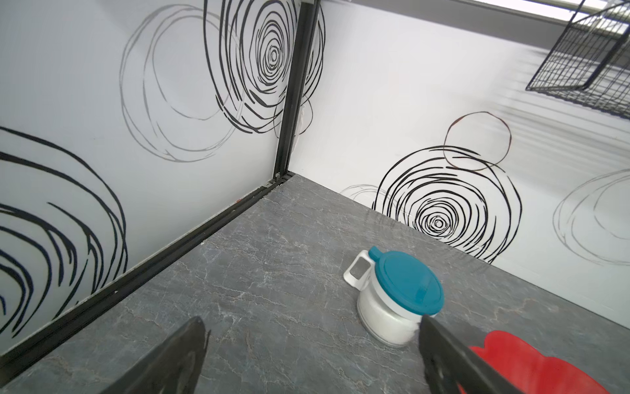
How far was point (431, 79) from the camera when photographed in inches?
17.99

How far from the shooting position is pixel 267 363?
0.761 ft

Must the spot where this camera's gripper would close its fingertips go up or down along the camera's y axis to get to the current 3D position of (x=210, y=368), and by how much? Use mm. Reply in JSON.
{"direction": "down", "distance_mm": 103}

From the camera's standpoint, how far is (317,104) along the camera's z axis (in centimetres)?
56.8

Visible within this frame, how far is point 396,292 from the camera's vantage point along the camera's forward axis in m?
0.24

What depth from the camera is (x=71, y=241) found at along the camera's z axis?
9.49 inches

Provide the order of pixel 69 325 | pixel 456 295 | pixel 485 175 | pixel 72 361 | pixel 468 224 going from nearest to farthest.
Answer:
pixel 72 361 → pixel 69 325 → pixel 456 295 → pixel 485 175 → pixel 468 224

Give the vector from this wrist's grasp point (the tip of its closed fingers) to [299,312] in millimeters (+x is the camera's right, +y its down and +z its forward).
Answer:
(-17, 85, 191)

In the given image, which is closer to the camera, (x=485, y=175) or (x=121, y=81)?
(x=121, y=81)

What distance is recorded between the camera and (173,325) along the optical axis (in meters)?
0.24

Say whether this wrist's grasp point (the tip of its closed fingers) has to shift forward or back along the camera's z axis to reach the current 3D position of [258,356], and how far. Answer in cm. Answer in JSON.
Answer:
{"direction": "forward", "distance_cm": 14.1}

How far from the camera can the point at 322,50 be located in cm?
52.0

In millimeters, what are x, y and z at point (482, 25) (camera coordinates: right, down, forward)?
(306, -295, 398)

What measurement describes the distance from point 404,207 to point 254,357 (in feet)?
1.54

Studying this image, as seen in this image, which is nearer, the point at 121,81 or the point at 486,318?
the point at 121,81

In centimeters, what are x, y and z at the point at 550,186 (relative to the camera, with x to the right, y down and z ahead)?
(48.2, -2.7, 44.6)

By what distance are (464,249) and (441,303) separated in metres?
0.37

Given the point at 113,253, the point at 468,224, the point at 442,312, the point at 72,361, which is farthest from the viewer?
the point at 468,224

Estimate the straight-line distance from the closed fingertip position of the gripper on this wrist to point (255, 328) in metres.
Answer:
0.20

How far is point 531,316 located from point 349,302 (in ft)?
1.17

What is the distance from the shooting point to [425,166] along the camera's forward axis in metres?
0.52

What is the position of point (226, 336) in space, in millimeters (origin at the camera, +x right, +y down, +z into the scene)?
(-95, 140, 241)

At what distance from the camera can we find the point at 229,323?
25.3 centimetres

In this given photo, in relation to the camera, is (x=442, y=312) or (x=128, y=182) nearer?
(x=128, y=182)

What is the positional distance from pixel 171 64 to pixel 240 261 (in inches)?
10.05

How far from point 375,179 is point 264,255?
35.5 cm

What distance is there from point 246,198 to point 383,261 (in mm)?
322
